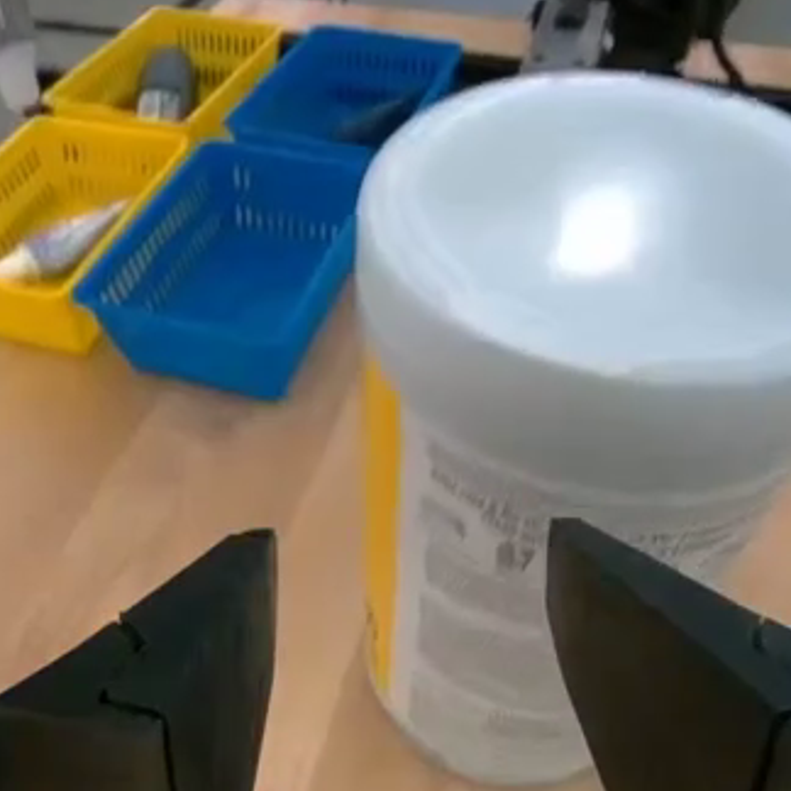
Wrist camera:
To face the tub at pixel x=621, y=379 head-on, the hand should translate four centimetres to the right and two centimetres up.
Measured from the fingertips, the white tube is forty-two centimetres away.
